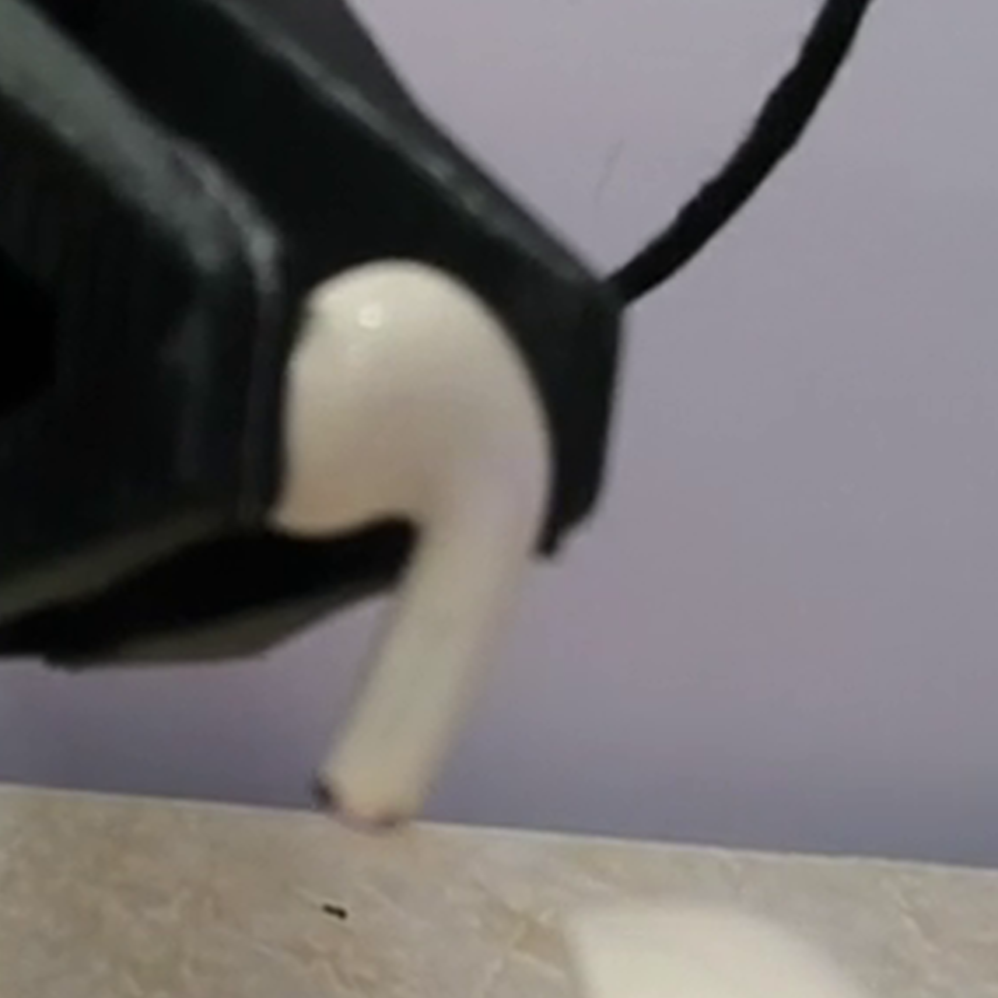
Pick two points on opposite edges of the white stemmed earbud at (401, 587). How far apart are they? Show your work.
True span ≈ 3.2 cm
Endpoints: (377, 825), (435, 271)
Span in the image = √((435 - 377)² + (825 - 271)²) = 557 px
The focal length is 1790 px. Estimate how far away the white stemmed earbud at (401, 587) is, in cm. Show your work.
Depth = focal length · true span / span in the image = 1790 · 3.2 / 557 = 10.3 cm
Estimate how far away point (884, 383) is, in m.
0.81
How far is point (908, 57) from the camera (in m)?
0.75
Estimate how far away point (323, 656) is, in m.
0.82
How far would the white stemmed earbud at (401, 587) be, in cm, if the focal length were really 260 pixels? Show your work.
Depth = focal length · true span / span in the image = 260 · 3.2 / 557 = 1.5 cm
